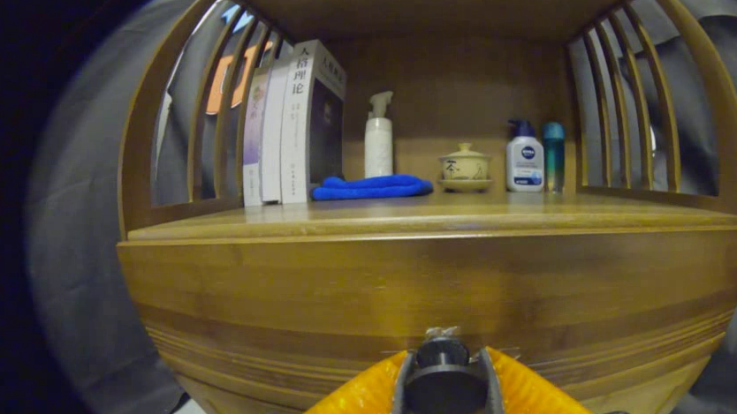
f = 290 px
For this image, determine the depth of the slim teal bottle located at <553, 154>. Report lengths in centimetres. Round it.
about 39 centimetres
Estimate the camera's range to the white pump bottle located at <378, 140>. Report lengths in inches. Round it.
about 17 inches
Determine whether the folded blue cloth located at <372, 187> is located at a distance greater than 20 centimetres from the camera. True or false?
true
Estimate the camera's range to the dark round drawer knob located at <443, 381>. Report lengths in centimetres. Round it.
about 9 centimetres
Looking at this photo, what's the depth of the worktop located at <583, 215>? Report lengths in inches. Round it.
about 4 inches
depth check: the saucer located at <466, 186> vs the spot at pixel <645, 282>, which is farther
the saucer located at <466, 186>
